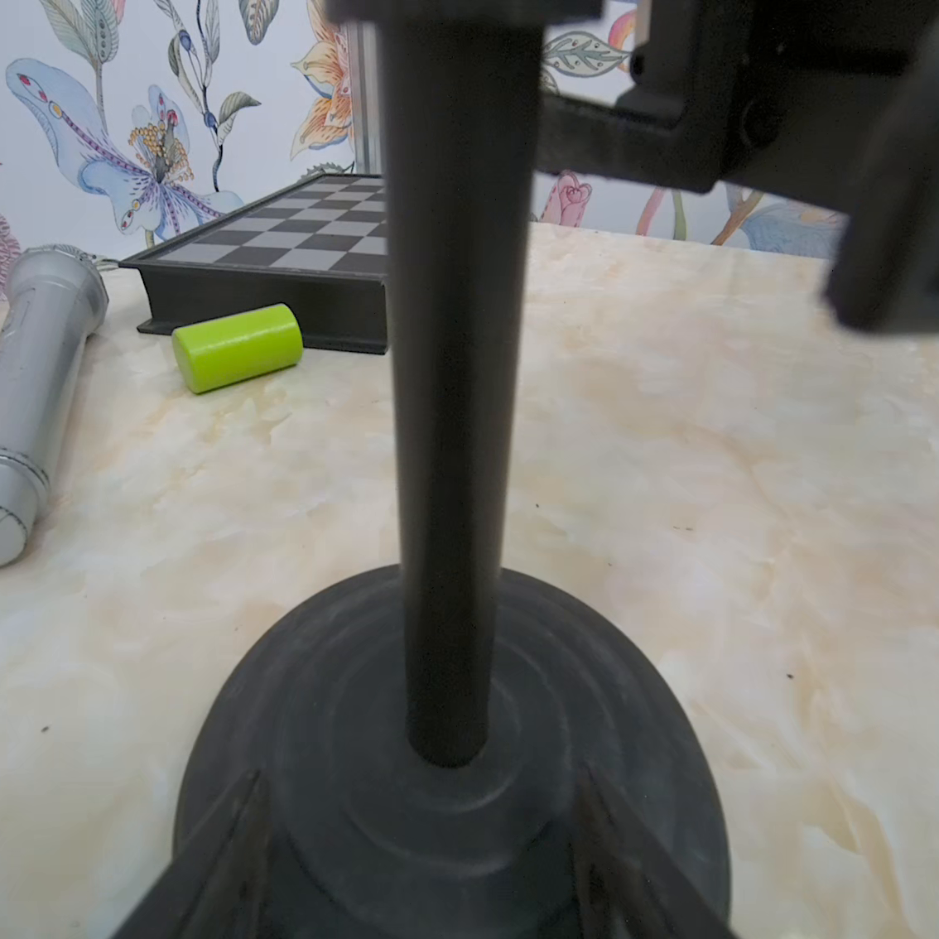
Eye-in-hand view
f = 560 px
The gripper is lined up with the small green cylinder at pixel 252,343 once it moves 3.3 inches left and 0.9 inches up.
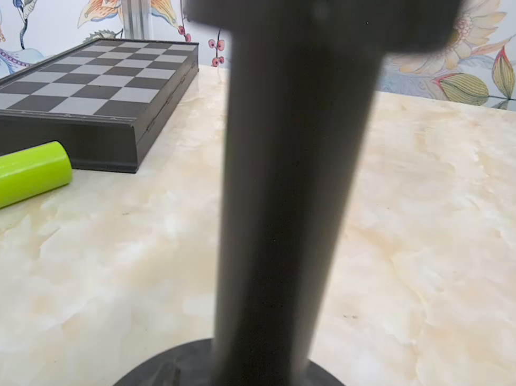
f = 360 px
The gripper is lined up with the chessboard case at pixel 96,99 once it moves 4.4 inches left and 0.4 inches up.
